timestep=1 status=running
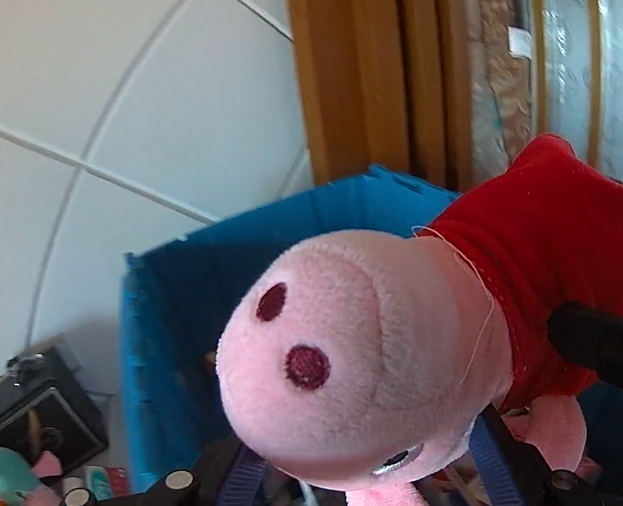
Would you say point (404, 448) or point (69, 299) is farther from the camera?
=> Point (69, 299).
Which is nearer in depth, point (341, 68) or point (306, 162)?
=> Point (341, 68).
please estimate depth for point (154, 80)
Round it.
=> 57 centimeters.
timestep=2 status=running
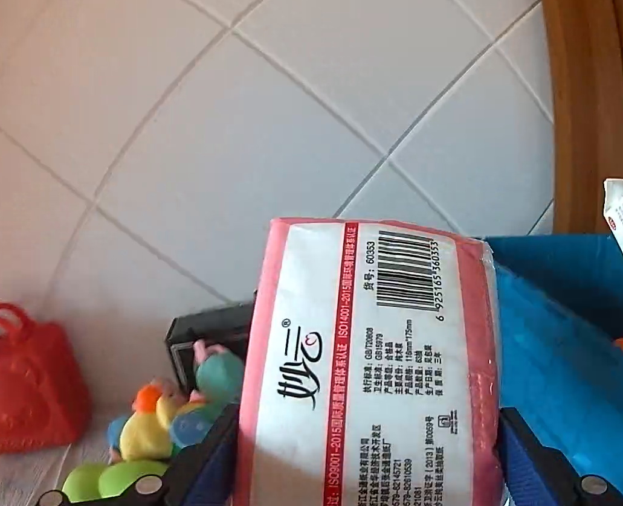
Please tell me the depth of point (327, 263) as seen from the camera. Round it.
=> 12 centimeters.
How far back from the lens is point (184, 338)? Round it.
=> 61 centimeters.
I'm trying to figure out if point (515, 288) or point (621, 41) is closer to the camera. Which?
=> Point (515, 288).
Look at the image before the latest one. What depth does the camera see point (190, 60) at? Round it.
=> 60 centimeters.
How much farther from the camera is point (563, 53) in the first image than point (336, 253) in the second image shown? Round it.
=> 82 centimeters.
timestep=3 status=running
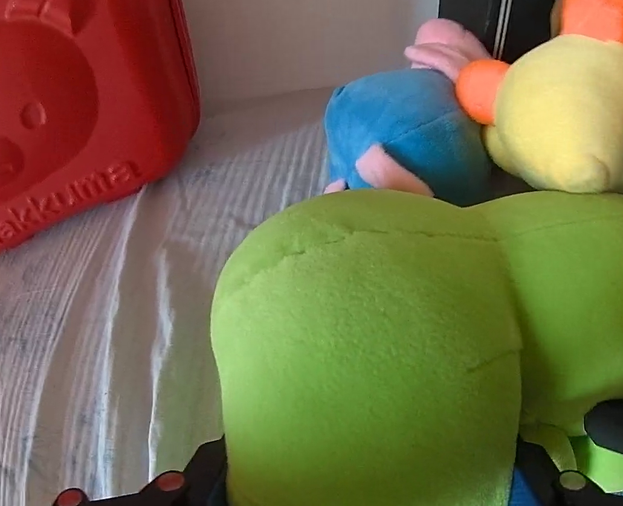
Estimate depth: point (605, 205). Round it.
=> 9 centimeters.
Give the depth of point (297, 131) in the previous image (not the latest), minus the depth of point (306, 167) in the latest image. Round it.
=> 42 centimeters.
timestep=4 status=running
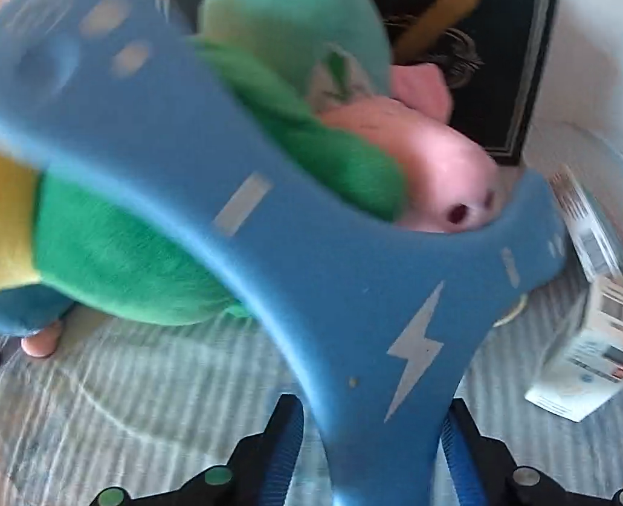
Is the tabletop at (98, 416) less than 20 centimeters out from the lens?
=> Yes.
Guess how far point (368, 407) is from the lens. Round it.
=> 8 centimeters.
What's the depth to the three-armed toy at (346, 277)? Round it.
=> 8 centimeters.
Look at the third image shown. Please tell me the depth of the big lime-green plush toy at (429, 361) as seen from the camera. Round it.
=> 7 centimeters.
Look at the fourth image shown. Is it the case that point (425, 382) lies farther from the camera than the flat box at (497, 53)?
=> No.
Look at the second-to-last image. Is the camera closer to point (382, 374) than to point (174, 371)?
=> Yes.
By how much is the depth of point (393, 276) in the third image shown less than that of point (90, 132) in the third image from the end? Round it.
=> 54 centimeters.
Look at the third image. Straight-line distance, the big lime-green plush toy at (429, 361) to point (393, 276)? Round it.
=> 2 centimeters.
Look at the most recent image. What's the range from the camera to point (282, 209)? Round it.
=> 8 centimeters.
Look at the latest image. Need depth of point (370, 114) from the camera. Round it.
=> 12 centimeters.
